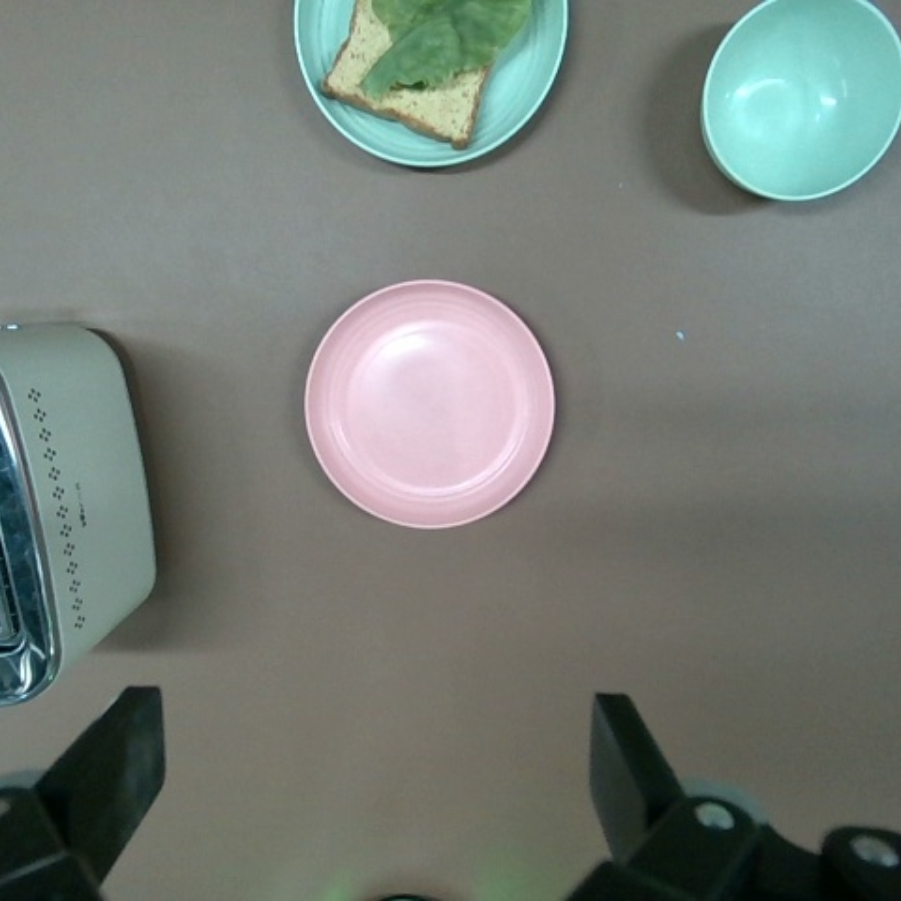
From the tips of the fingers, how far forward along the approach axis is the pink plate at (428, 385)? 43.9 centimetres from the fingertips.
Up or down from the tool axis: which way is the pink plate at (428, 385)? It's up in the gripper's frame.
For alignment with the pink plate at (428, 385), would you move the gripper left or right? For the pink plate at (428, 385), it's right.
